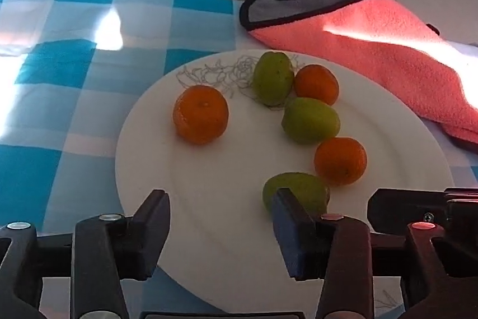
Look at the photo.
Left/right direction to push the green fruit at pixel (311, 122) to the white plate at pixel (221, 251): left.
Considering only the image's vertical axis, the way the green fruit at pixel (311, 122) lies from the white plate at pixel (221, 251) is up.
